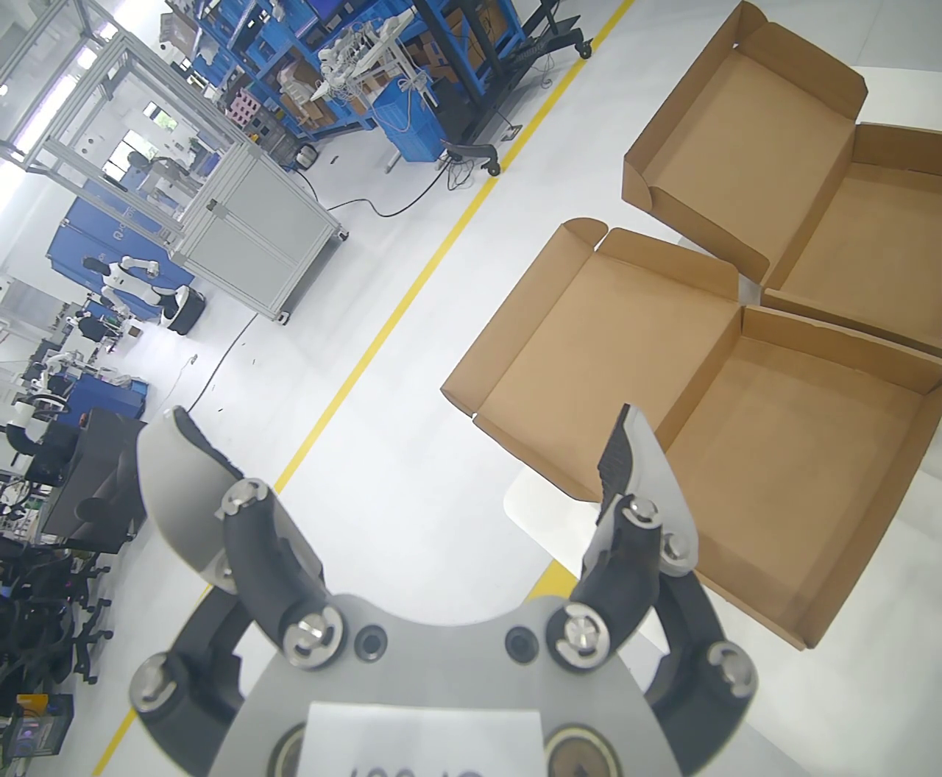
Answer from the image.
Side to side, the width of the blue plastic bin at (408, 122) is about 0.559 m.
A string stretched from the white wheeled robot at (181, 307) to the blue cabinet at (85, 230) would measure 1.646 m.
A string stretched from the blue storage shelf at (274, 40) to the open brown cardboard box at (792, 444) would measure 4.138 m.
